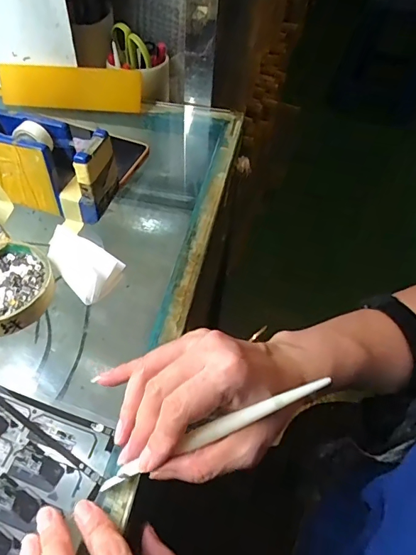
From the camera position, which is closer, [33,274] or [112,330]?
[33,274]

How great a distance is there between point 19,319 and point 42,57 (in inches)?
14.60

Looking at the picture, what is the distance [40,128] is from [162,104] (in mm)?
225

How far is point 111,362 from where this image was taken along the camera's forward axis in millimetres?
494

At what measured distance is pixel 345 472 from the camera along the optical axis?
1.504 ft

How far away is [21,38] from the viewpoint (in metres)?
0.48

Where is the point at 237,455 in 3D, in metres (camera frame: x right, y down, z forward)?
(0.015, 0.103, 0.255)

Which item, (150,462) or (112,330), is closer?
(150,462)

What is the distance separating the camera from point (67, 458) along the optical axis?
266 mm

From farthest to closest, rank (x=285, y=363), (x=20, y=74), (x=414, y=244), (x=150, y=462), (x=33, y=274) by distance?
(x=414, y=244)
(x=20, y=74)
(x=33, y=274)
(x=285, y=363)
(x=150, y=462)

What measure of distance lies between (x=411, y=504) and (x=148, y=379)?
0.500ft

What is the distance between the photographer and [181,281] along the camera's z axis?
0.36 metres

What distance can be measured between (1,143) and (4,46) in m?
0.26

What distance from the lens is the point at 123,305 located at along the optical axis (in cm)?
53.1

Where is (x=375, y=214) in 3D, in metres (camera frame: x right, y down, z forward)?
(0.650, -0.259, 1.718)

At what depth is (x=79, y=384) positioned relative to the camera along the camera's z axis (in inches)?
18.52

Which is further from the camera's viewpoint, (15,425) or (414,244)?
(414,244)

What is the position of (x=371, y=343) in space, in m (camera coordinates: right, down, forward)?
(0.119, 0.047, 0.332)

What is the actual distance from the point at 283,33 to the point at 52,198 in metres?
1.18

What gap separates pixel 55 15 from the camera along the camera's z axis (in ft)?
1.44

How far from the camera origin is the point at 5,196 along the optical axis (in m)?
0.39

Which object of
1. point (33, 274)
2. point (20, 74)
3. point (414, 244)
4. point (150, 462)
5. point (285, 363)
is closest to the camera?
point (150, 462)
